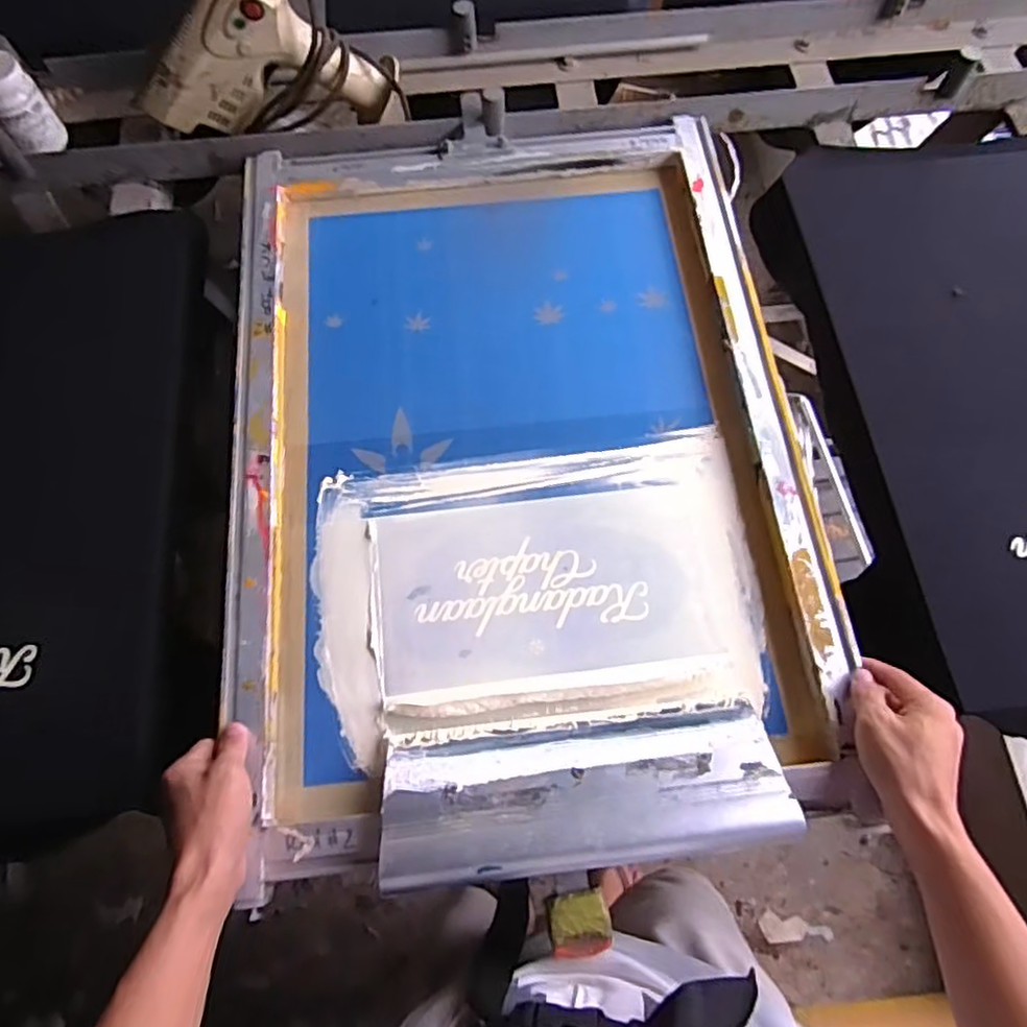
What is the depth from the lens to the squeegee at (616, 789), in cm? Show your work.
Edges: (379, 829), (786, 778)
Physical size across the line of sight ~ 31.9 cm
Apparent size = sqrt((786 - 379)**2 + (829 - 778)**2) = 410 px
Focal length ~ 670 px
Depth = focal length * physical size / apparent size = 670 * 31.9 / 410 = 52.1 cm
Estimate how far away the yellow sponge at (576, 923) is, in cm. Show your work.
Edges: (580, 890), (579, 958)
Physical size across the line of sight ~ 4.9 cm
Apparent size = sqrt((580 - 579)**2 + (958 - 890)**2) = 68 px
Depth = focal length * physical size / apparent size = 670 * 4.9 / 68 = 48.3 cm
